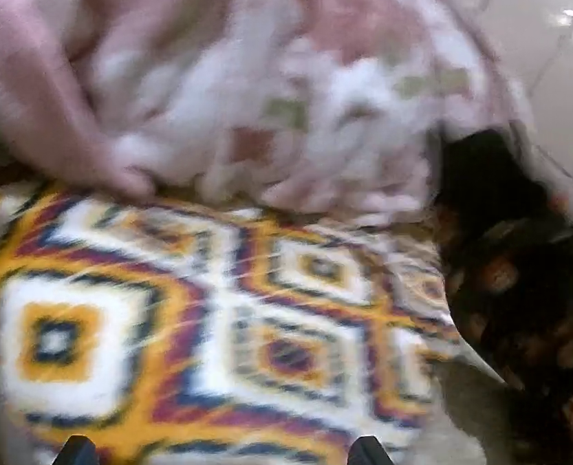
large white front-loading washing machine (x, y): Large white front-loading washing machine not found.
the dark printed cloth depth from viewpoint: 226 millimeters.
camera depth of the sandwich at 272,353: Not visible.
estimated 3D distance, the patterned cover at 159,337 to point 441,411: 205 millimeters.
